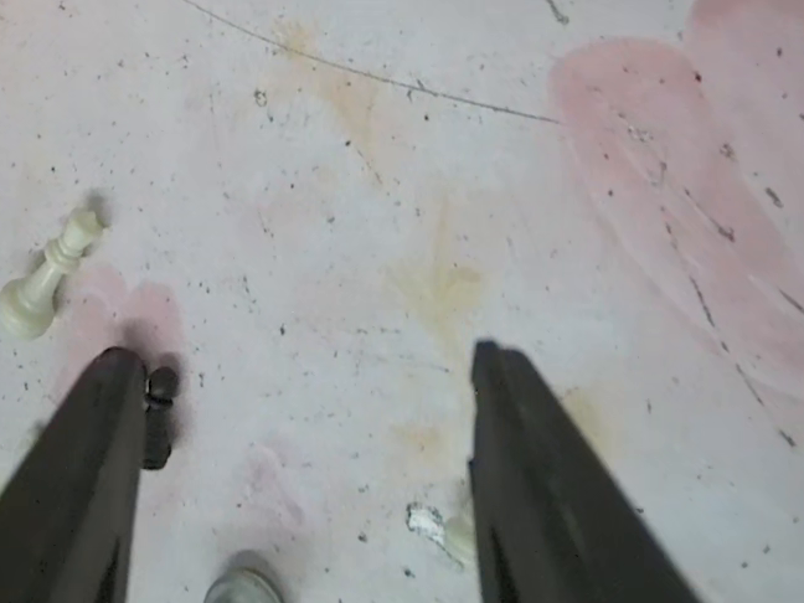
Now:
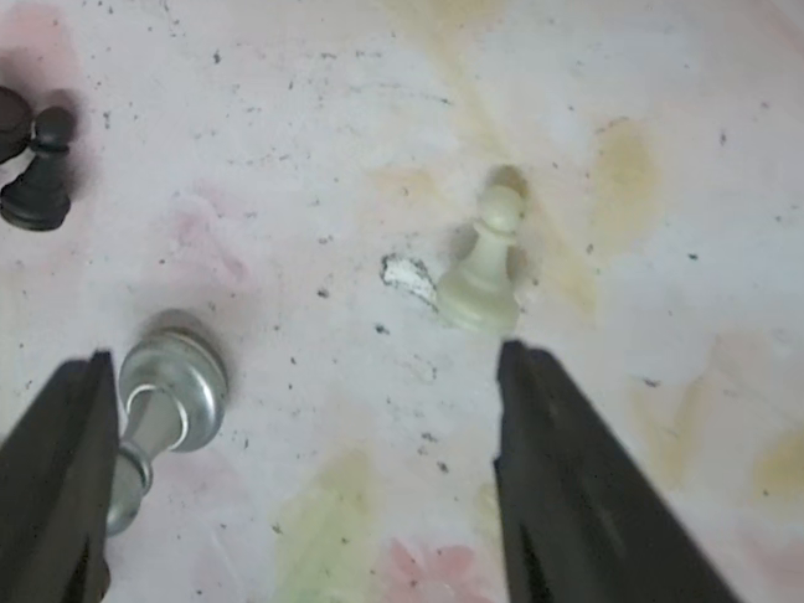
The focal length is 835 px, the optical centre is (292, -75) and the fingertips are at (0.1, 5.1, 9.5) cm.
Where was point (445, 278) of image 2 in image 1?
[455, 525]
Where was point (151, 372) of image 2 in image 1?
[227, 602]
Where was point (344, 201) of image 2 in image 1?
[376, 454]
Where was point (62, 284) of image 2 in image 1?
[162, 524]
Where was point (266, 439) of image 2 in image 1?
out of view
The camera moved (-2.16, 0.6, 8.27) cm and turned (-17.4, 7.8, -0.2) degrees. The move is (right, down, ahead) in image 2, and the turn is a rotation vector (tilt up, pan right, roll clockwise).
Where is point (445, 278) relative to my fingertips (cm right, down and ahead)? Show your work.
In image 1: (455, 525)
Lens distortion: small
Corrected for the turn = (455, 525) rotated by (17.4, -7.8, 0.2) degrees = (322, 196)
Disparity in x = 322 - 445 = -123 px
Pixels from centre = 322 - 292 = 30 px
Depth = (focal length * move right - pixels from centre * move ahead) / disparity = (835 * (-2.16) - 30 * 8.27) / (-123) = (-1803.6 - 248.1) / (-123) = -2051.7 / (-123) = 16.7 cm
Right of the camera ≈ 3.1 cm
Down from the camera ≈ 6.6 cm
From the fingertips = (right, down, depth) - fingertips = (3.1, 6.6, 16.7) - (0.1, 5.1, 9.5) = (3.0, 1.5, 7.2) cm
Would closing now pinch that exact spot? no
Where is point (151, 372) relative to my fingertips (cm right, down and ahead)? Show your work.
In image 1: (227, 602)
Lens distortion: small, but non-square pixels can throw off triangulation
Depth by eye ≈ 18.4 cm
Right of the camera ≈ -3.1 cm
Down from the camera ≈ 9.2 cm
From the fingertips = (right, down, depth) - fingertips = (-3.1, 9.2, 18.4) - (0.1, 5.1, 9.5) = (-3.2, 4.1, 8.9) cm
Would closing now pinch that exact spot? no
